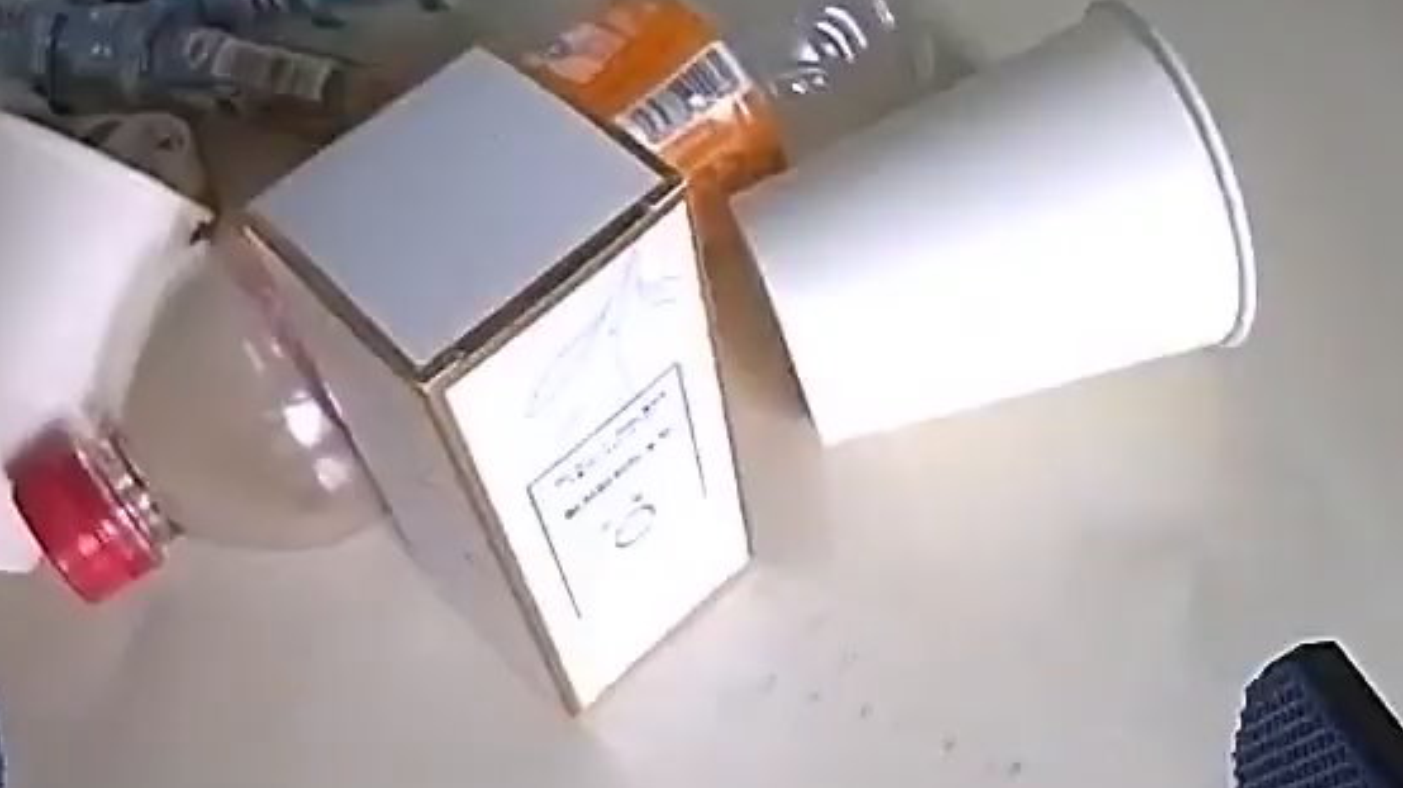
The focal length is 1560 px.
### will need to grip the white paper cup at (1039, 224), how wide is it
[m] A rough figure will do. Number only.
0.06

### Estimate the physical length of the white paper cup at (1039, 224) from the picture. [m] A rough figure will do. Number only.
0.09

### Tell me the distance from the camera to the white paper cup at (1039, 224). [m] A rough figure will do. Number only.
0.27

